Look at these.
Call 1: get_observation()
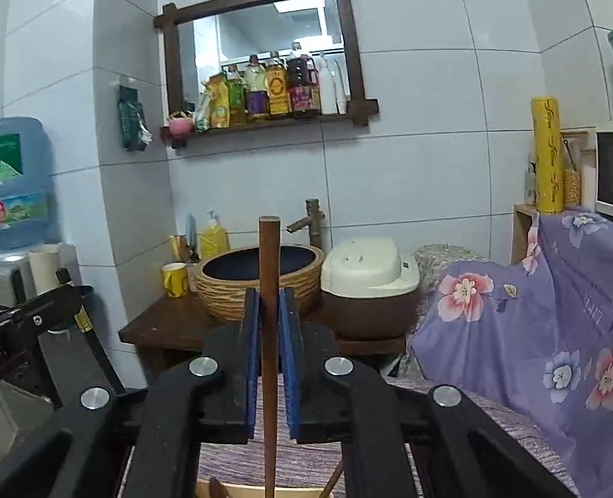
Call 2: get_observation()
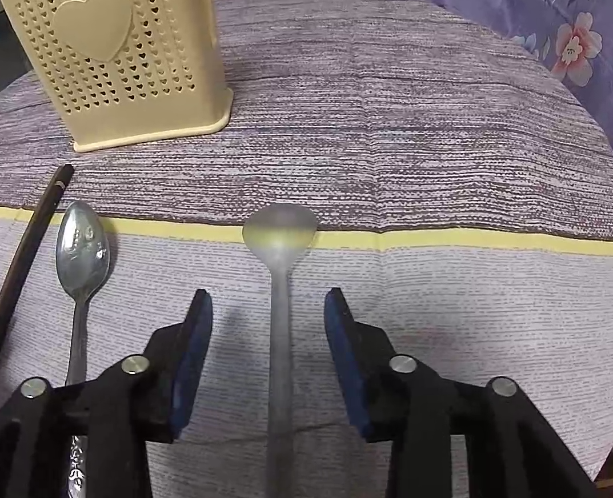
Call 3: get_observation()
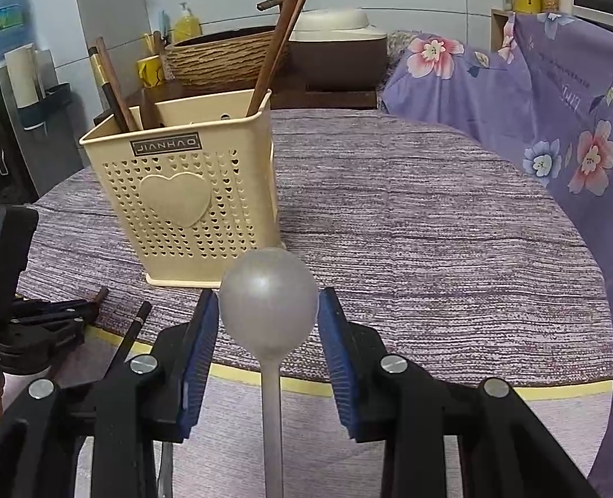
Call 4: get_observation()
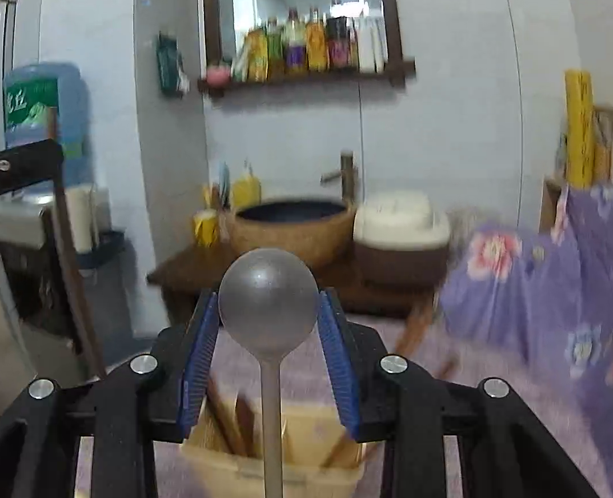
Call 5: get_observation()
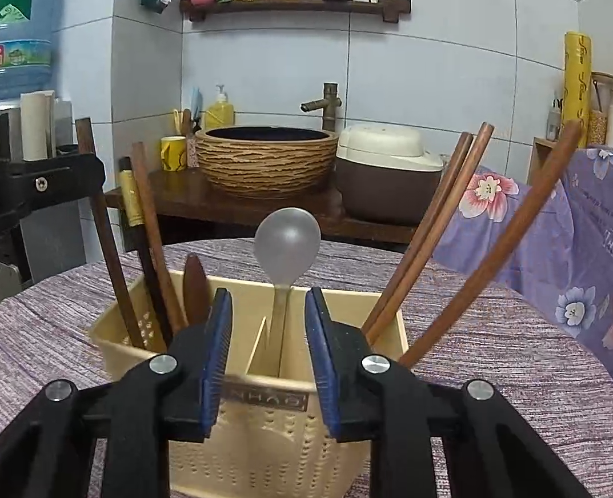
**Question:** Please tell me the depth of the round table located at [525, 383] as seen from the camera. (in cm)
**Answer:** 31.0 cm or so.

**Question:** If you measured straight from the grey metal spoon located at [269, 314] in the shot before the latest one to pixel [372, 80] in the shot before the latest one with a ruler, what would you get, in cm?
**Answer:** Just about 116.7 cm.

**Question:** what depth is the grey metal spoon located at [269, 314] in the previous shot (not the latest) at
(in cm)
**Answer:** 12.5 cm, roughly.

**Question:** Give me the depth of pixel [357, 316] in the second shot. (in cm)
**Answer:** Depth: 14.7 cm.

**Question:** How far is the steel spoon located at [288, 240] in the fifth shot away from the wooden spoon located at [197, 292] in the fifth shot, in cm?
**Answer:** Approximately 5.7 cm.

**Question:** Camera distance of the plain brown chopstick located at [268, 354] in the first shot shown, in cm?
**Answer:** 12.3 cm, roughly.

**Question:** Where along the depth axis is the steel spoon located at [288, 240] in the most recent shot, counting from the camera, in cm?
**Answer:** Somewhere near 18.6 cm.

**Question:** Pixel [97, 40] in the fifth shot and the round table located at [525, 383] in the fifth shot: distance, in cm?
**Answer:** Close to 114.0 cm.

